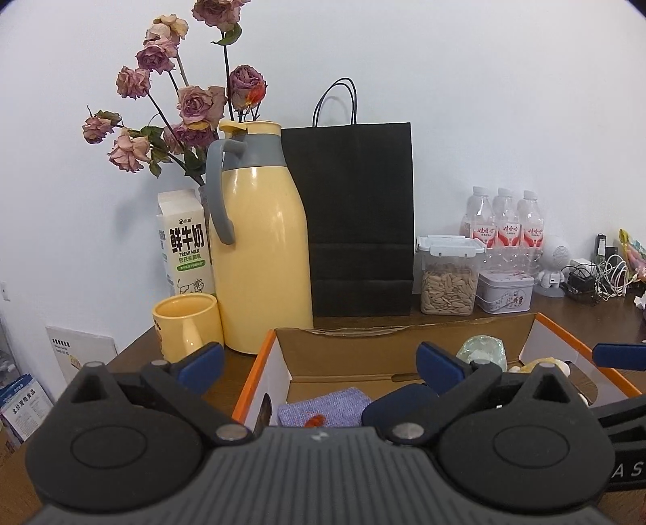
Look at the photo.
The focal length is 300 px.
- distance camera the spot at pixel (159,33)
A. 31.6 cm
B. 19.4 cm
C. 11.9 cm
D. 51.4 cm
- A
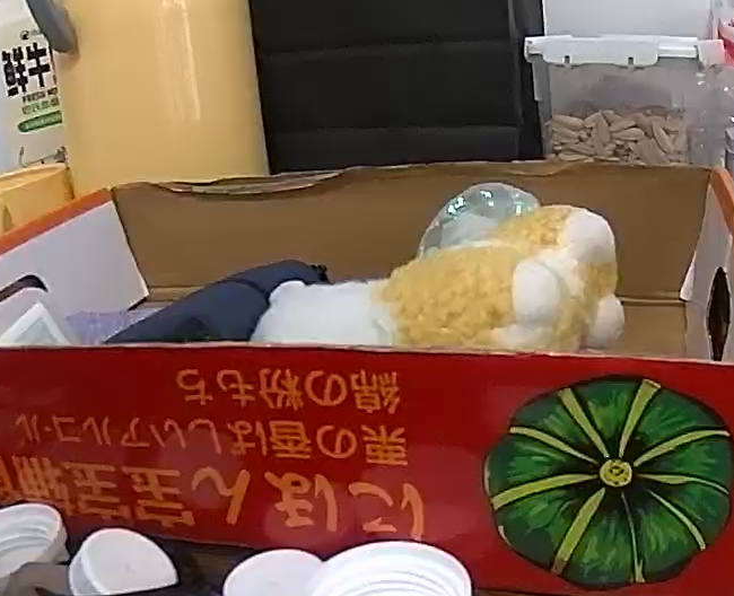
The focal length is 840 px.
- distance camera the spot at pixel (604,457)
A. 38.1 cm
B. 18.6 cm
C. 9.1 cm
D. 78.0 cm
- B
